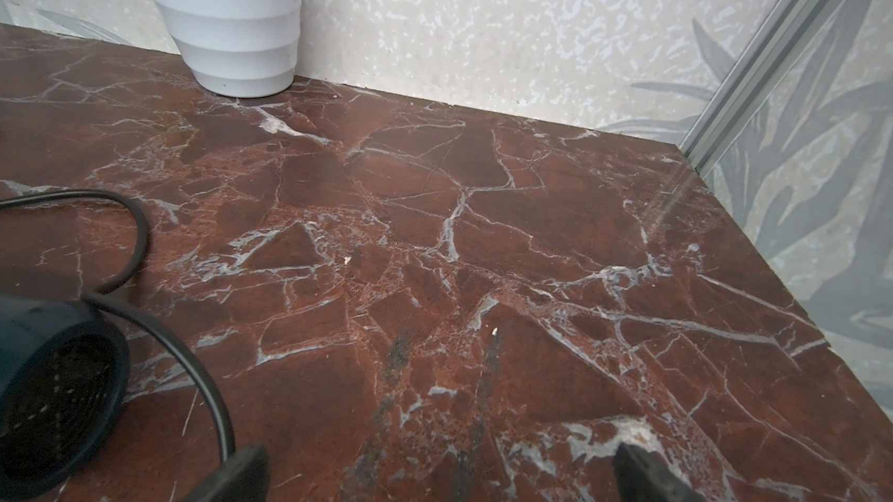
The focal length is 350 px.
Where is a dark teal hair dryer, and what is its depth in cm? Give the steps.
Position in the image: (37, 366)
Opposite edges: (37, 300), (37, 494)
Span in the image = 494 - 300 = 194 px
Actual span: about 6.4 cm
Depth = focal length * actual span / span in the image = 350 * 6.4 / 194 = 11.5 cm
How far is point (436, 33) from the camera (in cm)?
38.6
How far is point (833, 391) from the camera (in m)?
0.223
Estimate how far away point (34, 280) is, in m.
0.187
